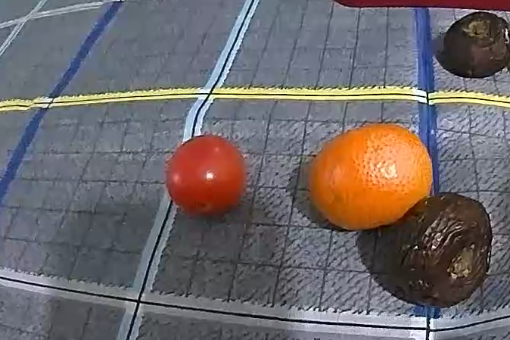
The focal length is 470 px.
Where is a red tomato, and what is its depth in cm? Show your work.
Pixel: (203, 177)
Endpoints: (165, 174), (244, 174)
Span in pixels = 244 - 165 = 79 px
Physical span ≈ 2.9 cm
Distance from the camera = focal length * physical span / span in pixels = 470 * 2.9 / 79 = 17.3 cm
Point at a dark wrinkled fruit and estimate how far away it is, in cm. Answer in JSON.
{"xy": [476, 47], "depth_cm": 20.0}
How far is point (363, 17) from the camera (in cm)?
24.4
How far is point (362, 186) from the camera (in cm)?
14.1
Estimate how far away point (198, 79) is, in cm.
22.5
